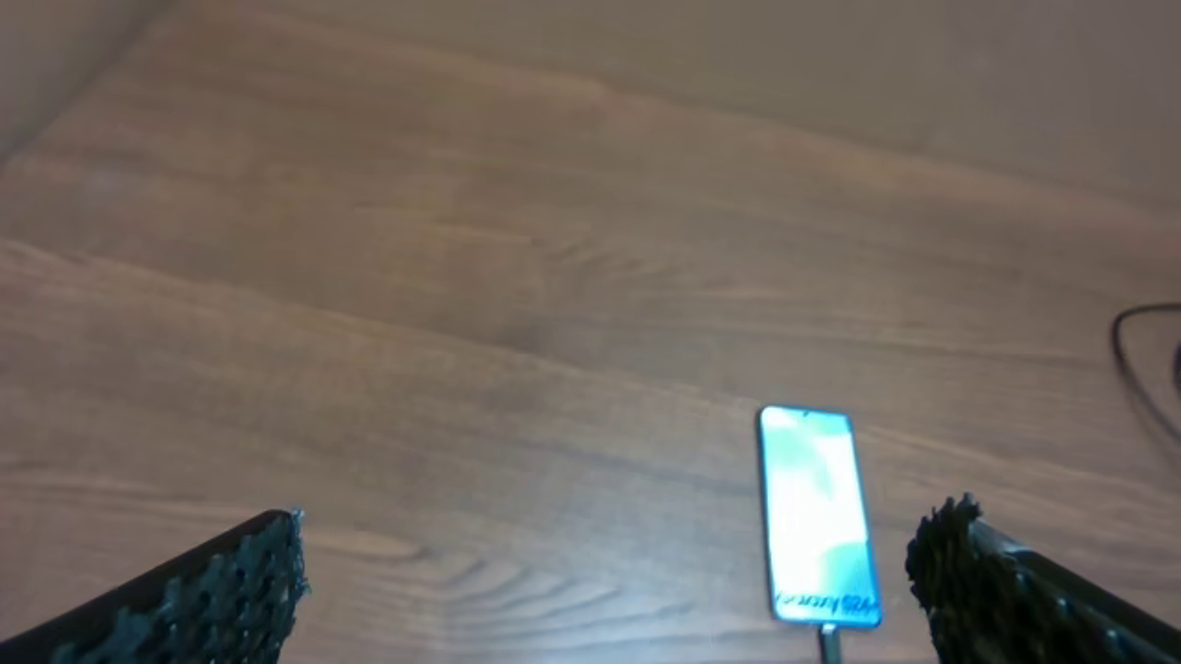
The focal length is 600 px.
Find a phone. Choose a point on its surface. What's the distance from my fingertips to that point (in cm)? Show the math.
Where the fingertips would meet: pixel (586, 545), depth ≈ 9.5 cm
Phone: pixel (822, 574), depth ≈ 41.6 cm
Forward = object depth − fingertip depth = 41.6 − 9.5 = 32.1 cm
Right of the fingertips ≈ 16.1 cm
Down from the fingertips ≈ 13.5 cm
Straight-line distance = √(forward² + right² + down²) = √(32.1² + 16.1² + 13.5²) = 38.4 cm
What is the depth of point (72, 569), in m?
0.369
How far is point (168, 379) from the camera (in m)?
0.441
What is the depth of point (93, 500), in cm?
39.1
